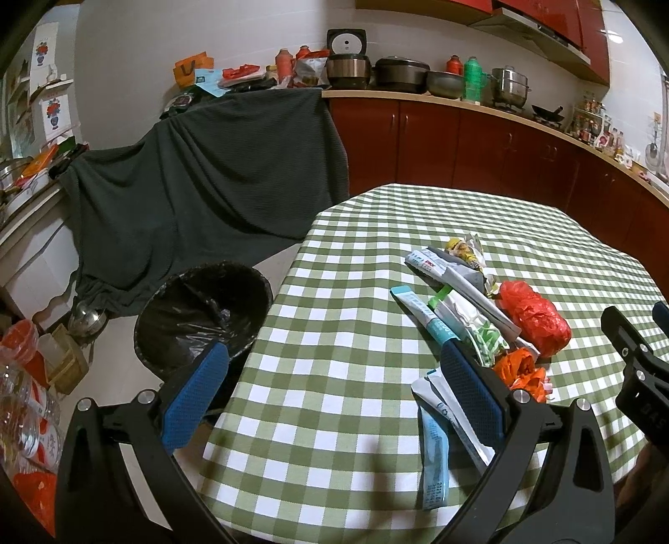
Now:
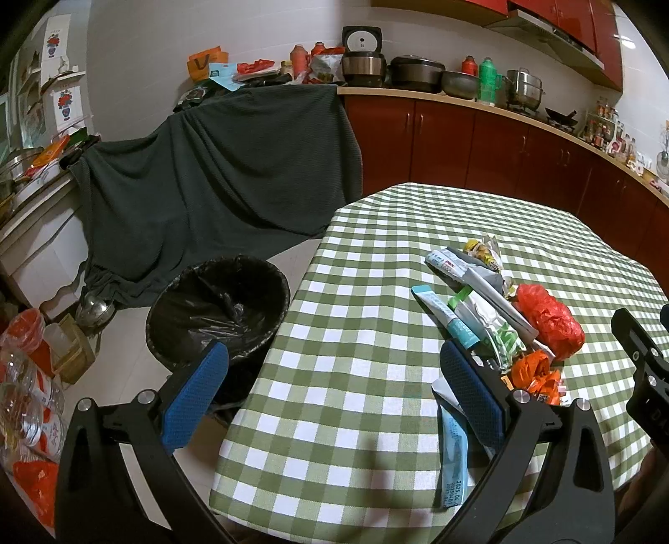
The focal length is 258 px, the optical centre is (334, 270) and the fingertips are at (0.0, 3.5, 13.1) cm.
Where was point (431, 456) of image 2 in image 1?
[412, 458]
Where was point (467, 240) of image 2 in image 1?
[449, 239]
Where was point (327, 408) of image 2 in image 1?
[305, 410]
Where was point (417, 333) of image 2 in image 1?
[396, 334]
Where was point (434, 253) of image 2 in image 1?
[414, 254]
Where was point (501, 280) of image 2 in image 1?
[483, 278]
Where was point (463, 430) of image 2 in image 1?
[444, 431]
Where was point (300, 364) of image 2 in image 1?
[279, 368]
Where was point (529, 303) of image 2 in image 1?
[512, 300]
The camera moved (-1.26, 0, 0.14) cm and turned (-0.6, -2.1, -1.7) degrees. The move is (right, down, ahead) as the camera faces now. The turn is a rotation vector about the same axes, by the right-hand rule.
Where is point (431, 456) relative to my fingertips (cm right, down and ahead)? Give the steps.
Match in image 1: (412, 458)
Lens distortion: too large to triangulate
Estimated depth ≈ 13.3 cm
Right of the camera ≈ 6.6 cm
Down from the camera ≈ 12.7 cm
Offset = (right, down, depth) - fingertips = (6.6, 12.7, 13.3) - (0.0, 3.5, 13.1) = (6.6, 9.2, 0.2) cm
If I closed now, would that point be between the fingertips? no
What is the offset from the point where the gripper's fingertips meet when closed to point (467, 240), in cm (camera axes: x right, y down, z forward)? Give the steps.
Match in image 1: (449, 239)
Lens distortion: too large to triangulate
Estimated depth ≈ 31.6 cm
Right of the camera ≈ 18.0 cm
Down from the camera ≈ -4.0 cm
Offset = (right, down, depth) - fingertips = (18.0, -4.0, 31.6) - (0.0, 3.5, 13.1) = (18.0, -7.5, 18.5) cm
If I closed now, would that point be between the fingertips? no
